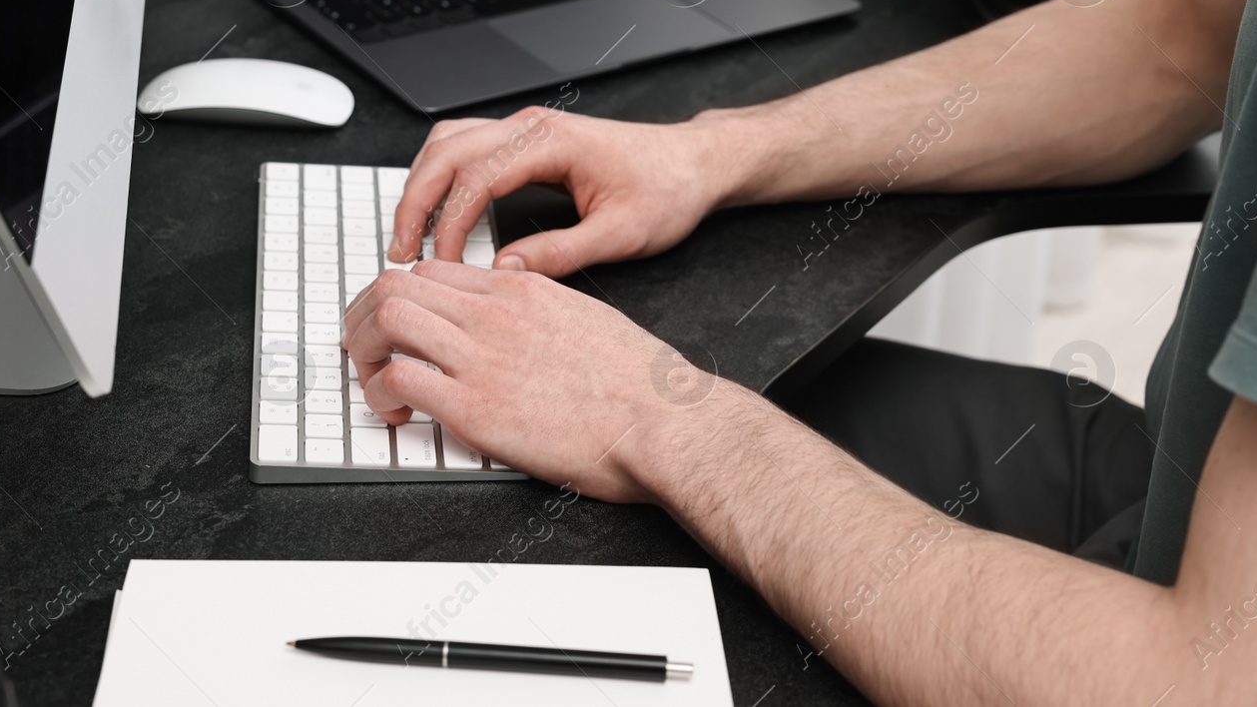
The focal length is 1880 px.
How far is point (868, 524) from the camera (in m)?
0.71
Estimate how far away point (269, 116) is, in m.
0.93
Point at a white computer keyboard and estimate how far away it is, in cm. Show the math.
Location: (306, 334)
Edge pixels: (313, 164), (353, 480)
Span in the image = √((353 - 313)² + (480 - 164)²) = 319 px
True span ≈ 13.3 cm
Depth = focal length · true span / span in the image = 1880 · 13.3 / 319 = 78.4 cm
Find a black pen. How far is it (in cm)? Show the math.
Location: (496, 656)
Edge pixels: (289, 643), (694, 672)
Span in the image = √((694 - 289)² + (672 - 643)²) = 406 px
True span ≈ 14.4 cm
Depth = focal length · true span / span in the image = 1880 · 14.4 / 406 = 66.7 cm
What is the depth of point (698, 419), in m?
0.75
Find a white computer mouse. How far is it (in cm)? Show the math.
Location: (249, 94)
Edge pixels: (141, 91), (355, 100)
Span in the image = √((355 - 141)² + (100 - 91)²) = 214 px
True span ≈ 10.6 cm
Depth = focal length · true span / span in the image = 1880 · 10.6 / 214 = 93.1 cm
